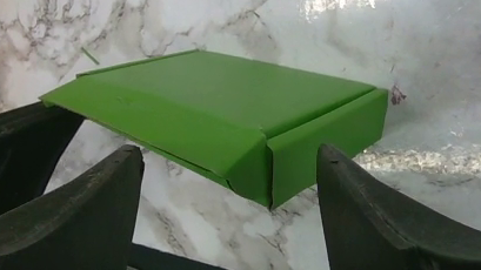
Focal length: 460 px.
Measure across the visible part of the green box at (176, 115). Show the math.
Physical size ≈ 14.4 cm
Opposite edges: (55, 90), (356, 153)
Size in the image = √((356 - 55)² + (153 - 90)²) = 308 px
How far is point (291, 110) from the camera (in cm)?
17.5
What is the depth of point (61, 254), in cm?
8.4
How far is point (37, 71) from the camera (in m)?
0.454
